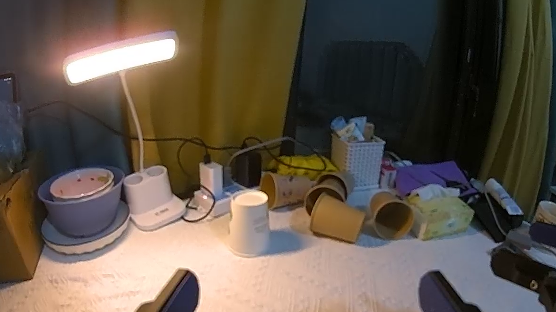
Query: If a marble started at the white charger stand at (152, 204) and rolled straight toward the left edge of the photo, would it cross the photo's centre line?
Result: No
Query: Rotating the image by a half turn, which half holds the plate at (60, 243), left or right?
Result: Right
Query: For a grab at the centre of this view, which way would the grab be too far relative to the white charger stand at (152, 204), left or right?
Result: Right
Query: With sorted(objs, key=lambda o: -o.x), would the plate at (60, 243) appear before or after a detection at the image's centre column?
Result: After
